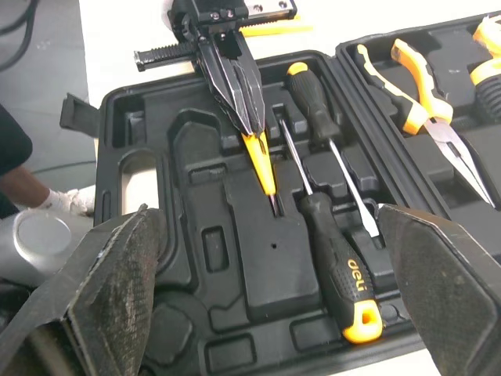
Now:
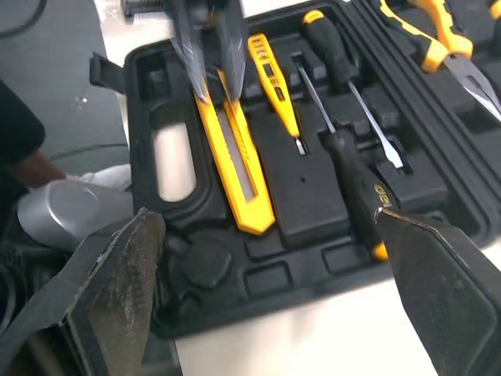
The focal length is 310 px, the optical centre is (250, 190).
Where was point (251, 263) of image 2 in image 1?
[214, 335]
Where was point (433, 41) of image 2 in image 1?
[414, 103]
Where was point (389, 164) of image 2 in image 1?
[364, 232]
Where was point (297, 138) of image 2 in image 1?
[272, 197]
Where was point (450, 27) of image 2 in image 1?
[431, 90]
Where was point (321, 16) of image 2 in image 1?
[305, 68]
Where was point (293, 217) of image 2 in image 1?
[261, 286]
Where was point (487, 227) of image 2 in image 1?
hidden
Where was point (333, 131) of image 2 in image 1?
[310, 193]
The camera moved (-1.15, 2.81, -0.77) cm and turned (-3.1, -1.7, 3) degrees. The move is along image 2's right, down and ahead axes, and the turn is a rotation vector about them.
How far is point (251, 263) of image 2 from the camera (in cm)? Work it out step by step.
Same point in image 1: (214, 335)
Lens distortion: small
Without the rotation = (214, 335) rotated by (3.1, 1.7, -3) degrees = (231, 316)
Disparity in y = 316 - 263 = 53 px
Pixels from centre = 316 - 190 = 126 px
Depth = (focal length * move down - pixels from centre * move ahead) / disparity = (310 * 2.81 - 126 * (-0.77)) / 53 = (871.1 - (-97.02)) / 53 = 968.12 / 53 = 18.3 cm
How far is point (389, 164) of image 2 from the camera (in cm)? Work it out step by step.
Same point in image 1: (364, 232)
Lens distortion: small
Without the rotation = (364, 232) rotated by (3.1, 1.7, -3) degrees = (376, 209)
Disparity in y = 209 - 164 = 45 px
Pixels from centre = 209 - 190 = 19 px
Depth = (focal length * move down - pixels from centre * move ahead) / disparity = (310 * 2.81 - 19 * (-0.77)) / 45 = (871.1 - (-14.63)) / 45 = 885.73 / 45 = 19.7 cm
